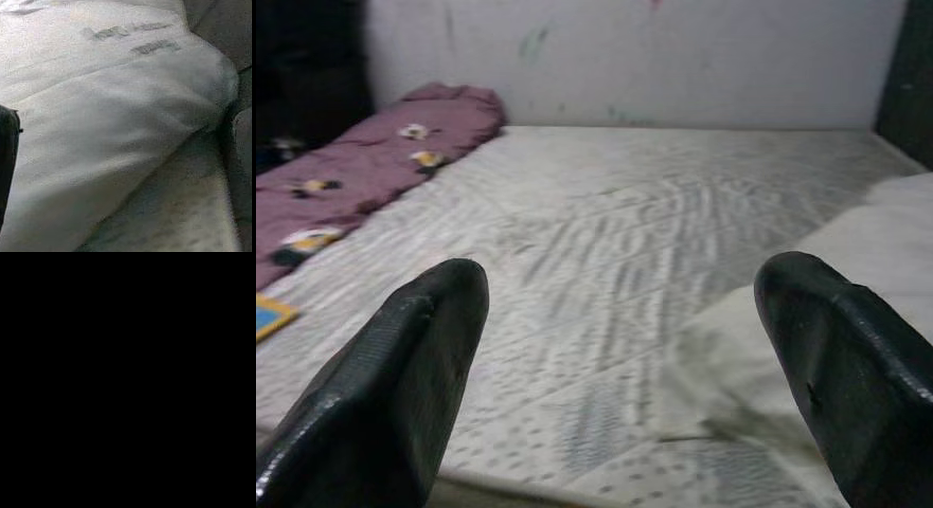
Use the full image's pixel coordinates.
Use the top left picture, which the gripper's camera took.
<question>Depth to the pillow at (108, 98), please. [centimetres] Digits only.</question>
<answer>37</answer>
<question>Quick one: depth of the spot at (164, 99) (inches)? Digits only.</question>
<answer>17</answer>
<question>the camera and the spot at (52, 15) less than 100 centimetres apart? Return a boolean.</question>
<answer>true</answer>
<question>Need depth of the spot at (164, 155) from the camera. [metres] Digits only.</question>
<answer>0.44</answer>
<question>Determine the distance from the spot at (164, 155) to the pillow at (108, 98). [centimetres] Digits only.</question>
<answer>11</answer>
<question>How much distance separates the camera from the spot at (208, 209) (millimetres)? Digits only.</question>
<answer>486</answer>
